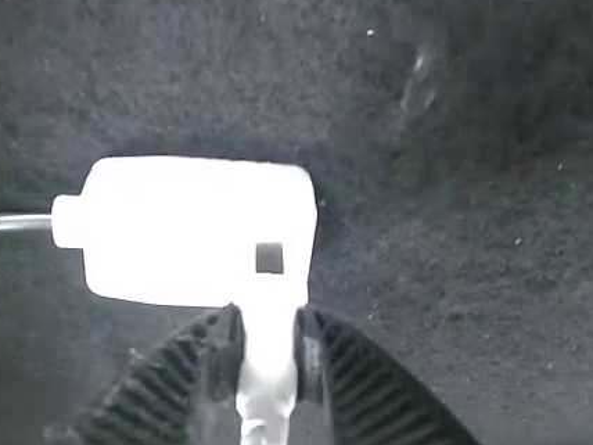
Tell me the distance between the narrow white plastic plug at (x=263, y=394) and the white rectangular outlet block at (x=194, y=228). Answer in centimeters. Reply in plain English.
Roughly 3.9 cm in a straight line.
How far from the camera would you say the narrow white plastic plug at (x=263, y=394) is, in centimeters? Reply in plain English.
12.4 cm or so.
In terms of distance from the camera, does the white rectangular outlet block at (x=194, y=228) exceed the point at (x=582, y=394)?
no
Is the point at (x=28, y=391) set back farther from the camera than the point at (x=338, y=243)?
yes
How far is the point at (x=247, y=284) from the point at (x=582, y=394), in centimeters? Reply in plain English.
Around 12.0 cm, point to point.
